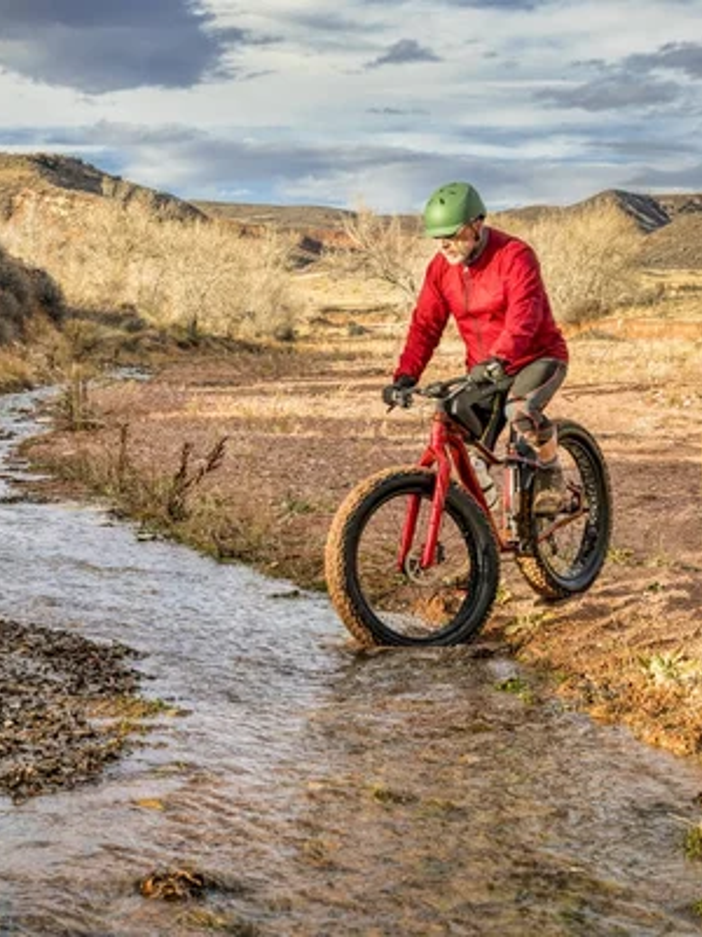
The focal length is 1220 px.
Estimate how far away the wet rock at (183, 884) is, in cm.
385.5
